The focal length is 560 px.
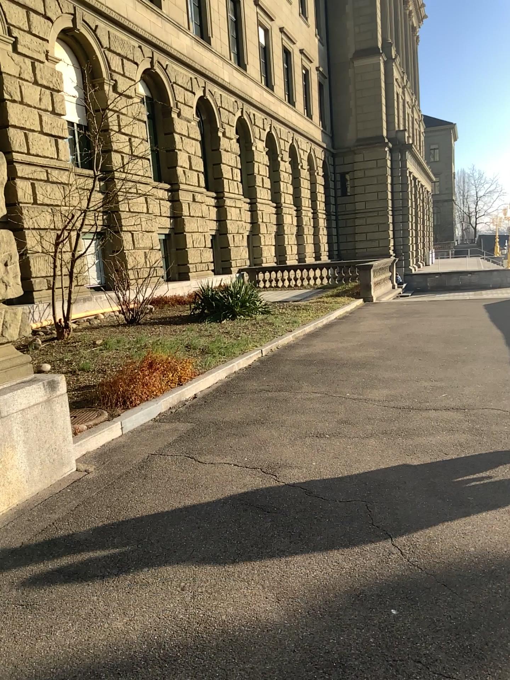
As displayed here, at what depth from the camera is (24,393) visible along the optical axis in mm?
3562

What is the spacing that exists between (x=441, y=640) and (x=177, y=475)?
2.05 m

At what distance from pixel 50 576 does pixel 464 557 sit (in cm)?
197

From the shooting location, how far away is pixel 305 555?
2752mm

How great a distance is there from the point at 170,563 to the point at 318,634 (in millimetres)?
850

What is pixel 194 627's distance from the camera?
7.45 ft

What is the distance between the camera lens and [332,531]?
9.73ft

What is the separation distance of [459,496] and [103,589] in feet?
6.69

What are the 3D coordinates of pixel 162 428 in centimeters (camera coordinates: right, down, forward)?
(-79, 82, 486)

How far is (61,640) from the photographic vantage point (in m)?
2.24

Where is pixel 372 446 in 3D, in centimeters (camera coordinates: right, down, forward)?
(87, 84, 417)

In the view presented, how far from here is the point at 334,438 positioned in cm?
438

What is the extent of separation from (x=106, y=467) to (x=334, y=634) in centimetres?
224

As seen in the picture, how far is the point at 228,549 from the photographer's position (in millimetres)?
2824

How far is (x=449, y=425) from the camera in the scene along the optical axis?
4.49 metres

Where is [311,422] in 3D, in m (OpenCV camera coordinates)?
(0.48, 0.76, 4.78)

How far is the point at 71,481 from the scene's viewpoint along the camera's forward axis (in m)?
3.77
